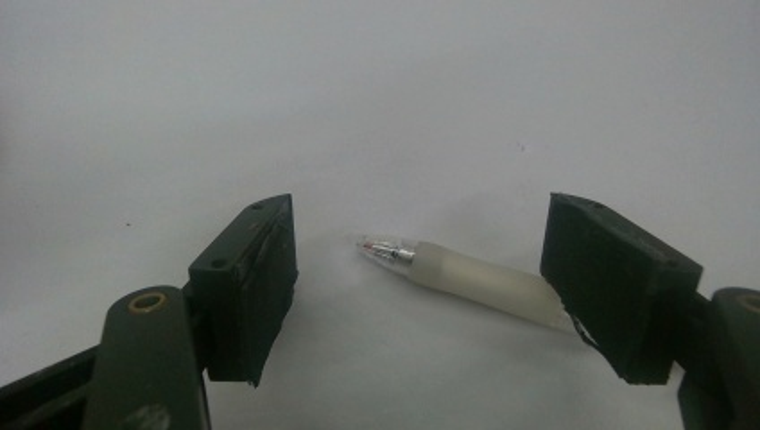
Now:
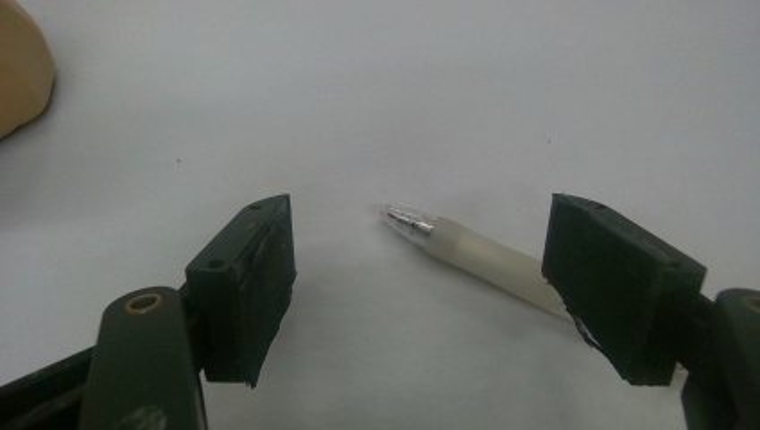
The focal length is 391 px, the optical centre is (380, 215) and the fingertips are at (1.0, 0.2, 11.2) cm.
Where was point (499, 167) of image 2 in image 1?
[477, 177]
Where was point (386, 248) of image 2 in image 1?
[366, 279]
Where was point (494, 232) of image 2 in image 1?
[479, 248]
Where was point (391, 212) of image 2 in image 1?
[368, 243]
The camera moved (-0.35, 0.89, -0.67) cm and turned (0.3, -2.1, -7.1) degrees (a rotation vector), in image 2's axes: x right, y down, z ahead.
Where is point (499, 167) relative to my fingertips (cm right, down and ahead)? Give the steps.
In image 1: (477, 177)
Lens distortion: small
With the camera's turn undone = (477, 177) rotated by (-0.3, 2.1, 7.1) degrees = (496, 192)
Disparity in y = 192 - 167 = 25 px
Pixels from centre = 192 - 215 = -23 px
Depth = (focal length * move down - pixels from centre * move ahead) / disparity = (391 * 0.89 - (-23) * (-0.67)) / 25 = (347.99 - 15.41) / 25 = 332.58 / 25 = 13.3 cm
Right of the camera = (x - centre x) * depth / focal length = (499 - 380) * 13.3 / 391 = 4.0 cm
Down from the camera = (y - centre y) * depth / focal length = (167 - 215) * 13.3 / 391 = -1.6 cm
Offset = (right, down, depth) - fingertips = (4.0, -1.6, 13.3) - (1.0, 0.2, 11.2) = (3.0, -1.8, 2.1) cm
Is that point where the fingertips would close? no
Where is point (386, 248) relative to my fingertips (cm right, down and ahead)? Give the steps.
In image 1: (366, 279)
Lens distortion: small
With the camera's turn undone = (366, 279) rotated by (-0.3, 2.1, 7.1) degrees = (372, 280)
Disparity in y = 280 - 248 = 32 px
Pixels from centre = 280 - 215 = 65 px
Depth = (focal length * move down - pixels from centre * move ahead) / disparity = (391 * 0.89 - 65 * (-0.67)) / 32 = (347.99 - (-43.55)) / 32 = 391.54 / 32 = 12.2 cm
Right of the camera = (x - centre x) * depth / focal length = (386 - 380) * 12.2 / 391 = 0.2 cm
Down from the camera = (y - centre y) * depth / focal length = (248 - 215) * 12.2 / 391 = 1.0 cm
Offset = (right, down, depth) - fingertips = (0.2, 1.0, 12.2) - (1.0, 0.2, 11.2) = (-0.8, 0.8, 1.0) cm
Is that point where the fingertips would close? maybe
